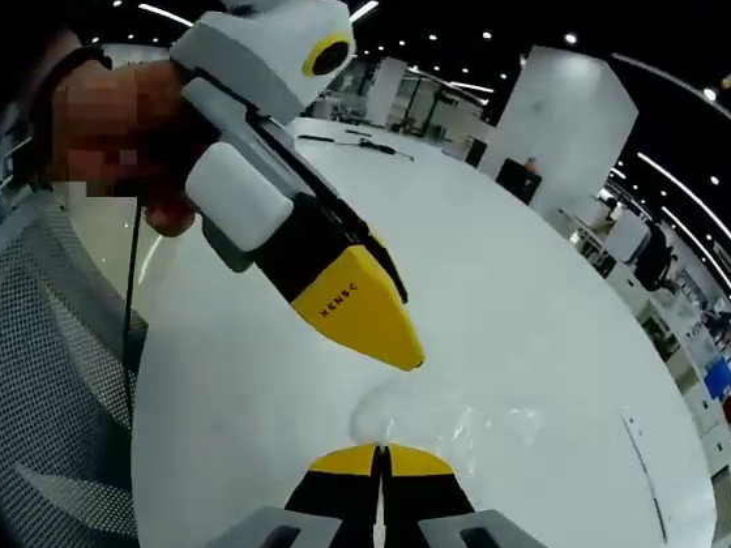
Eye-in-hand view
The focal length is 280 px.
Depth to pixel (581,123), please. Give it in centimetres. Leave out the unit. 146.8
What's nearer the camera in this picture, pixel (554,355) or pixel (366,467)? pixel (366,467)
i need the depth for pixel (375,269)
Give it in centimetres. Leave out the unit. 8.6
Which one is closer to the lens, pixel (238,461) or pixel (279,209), in this image? pixel (279,209)
How far does pixel (449,123) lie from the point of view of this shot? Give it in centimetres. Leave out the unit. 492.5
What is the true 3D distance from pixel (581,123) to pixel (449,123)? Give it in centimetres. Leave out the unit. 393.4
Distance from pixel (375,269) to pixel (279,209)? Give it in centimetres. Leave out the unit. 3.4
I'm wondering how far pixel (238,461) is from pixel (554,355). Give it in centimetres. Leave out the unit. 40.2
